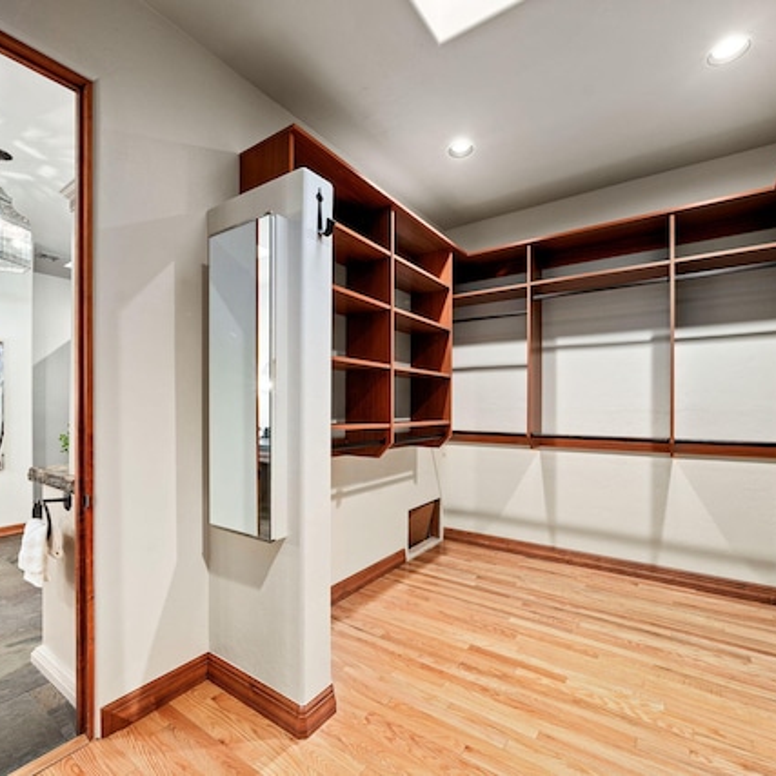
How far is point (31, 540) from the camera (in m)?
1.89
